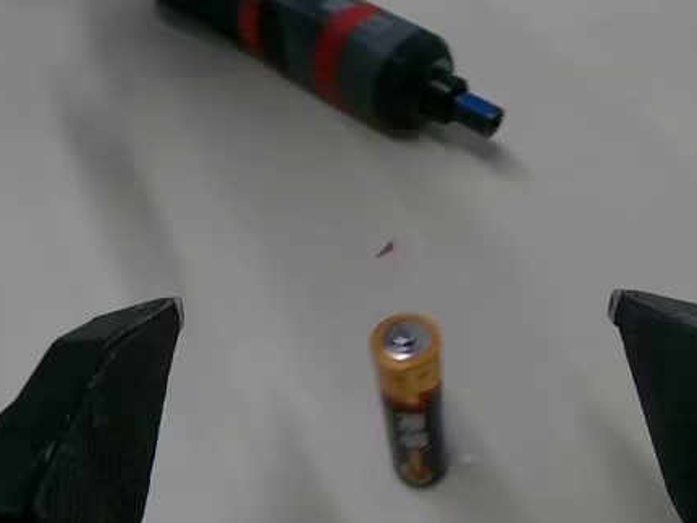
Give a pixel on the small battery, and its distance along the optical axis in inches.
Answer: (409, 399), 4.9 inches
